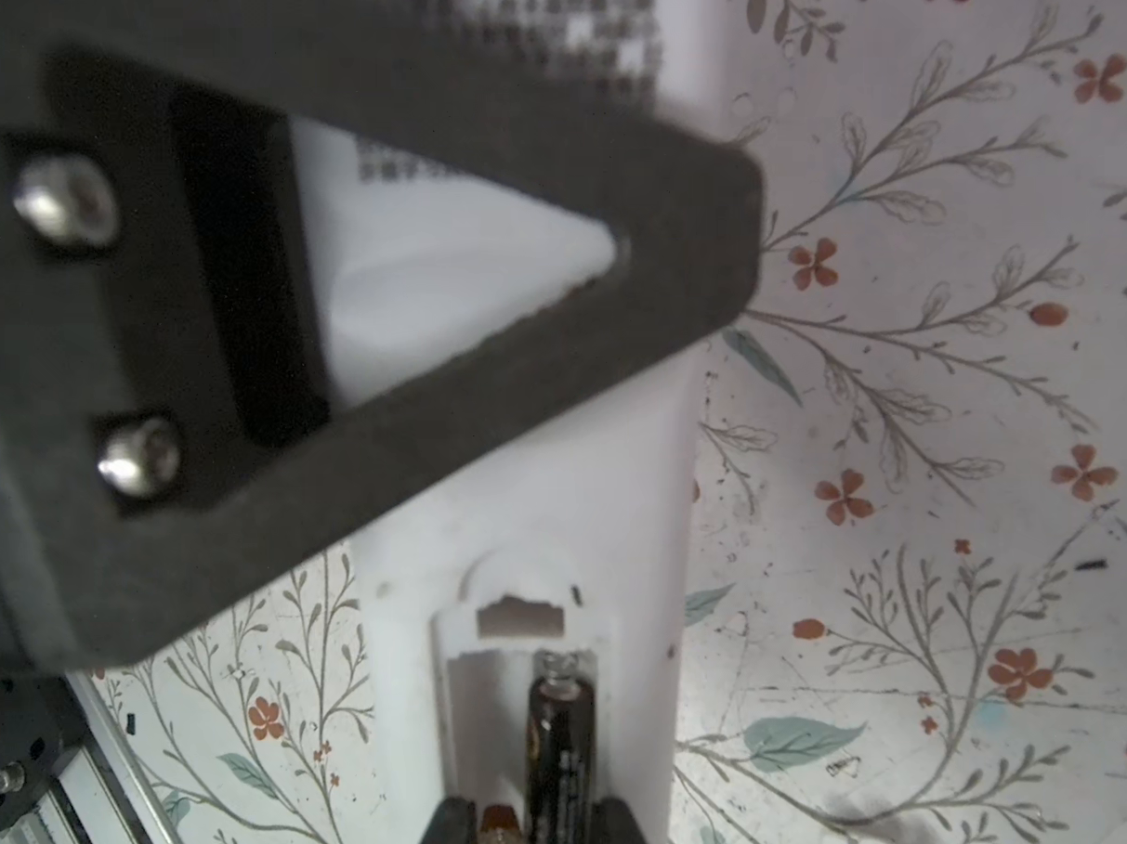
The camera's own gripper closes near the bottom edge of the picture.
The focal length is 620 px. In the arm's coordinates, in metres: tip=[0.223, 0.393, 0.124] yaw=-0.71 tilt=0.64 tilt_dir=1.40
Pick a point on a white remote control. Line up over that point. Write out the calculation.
White remote control: pixel (622, 517)
Spot straight below the gripper: (529, 832)
Offset right in the picture ≈ 0.018 m
Offset up in the picture ≈ 0.044 m
Picture right, in the arm's axes = (cos(yaw), sin(yaw)) = (cos(-0.71), sin(-0.71)) = (0.758, -0.652)
Picture up, in the arm's axes = (-sin(yaw), cos(yaw)) = (0.652, 0.758)
Move = offset right * picture right + offset up * picture up = 0.018 * (0.758, -0.652) + 0.044 * (0.652, 0.758) = (0.042, 0.022) m
New position = tip + move = (0.223, 0.393) + (0.042, 0.022) = (0.265, 0.415) m
Distance to move = sqrt(0.042^2 + 0.022^2) = 0.047 m
Lined up before moving (within 0.02 m)? 0.047 >= 0.02, so no
